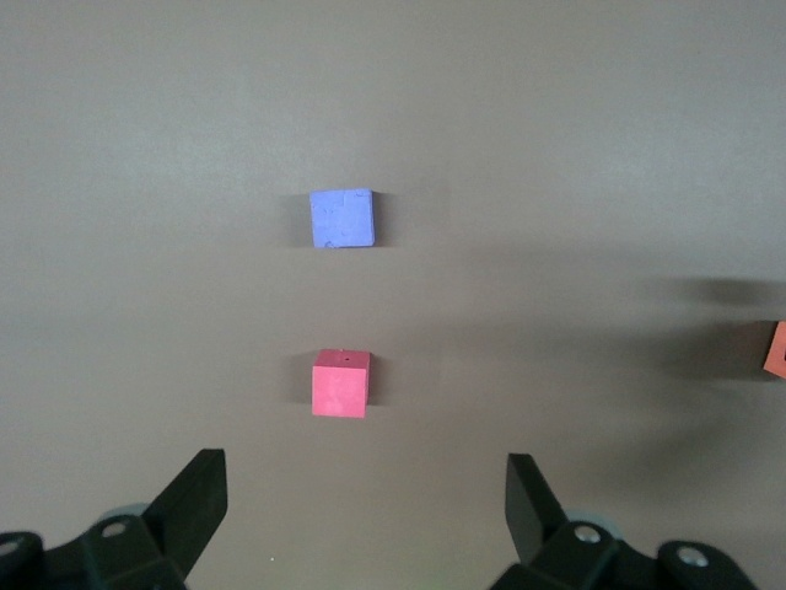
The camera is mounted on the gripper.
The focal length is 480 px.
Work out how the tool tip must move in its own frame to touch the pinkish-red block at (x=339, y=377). 5.4 cm to the left, 5.5 cm down and 35.9 cm forward
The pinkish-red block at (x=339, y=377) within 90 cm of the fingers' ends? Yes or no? yes
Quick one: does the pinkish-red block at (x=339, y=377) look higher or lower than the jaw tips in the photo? higher
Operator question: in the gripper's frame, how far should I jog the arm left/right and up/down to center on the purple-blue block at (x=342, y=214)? 4.7 cm to the left and 12.1 cm up
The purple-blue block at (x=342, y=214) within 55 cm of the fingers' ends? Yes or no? yes
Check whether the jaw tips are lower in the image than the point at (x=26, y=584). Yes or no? no
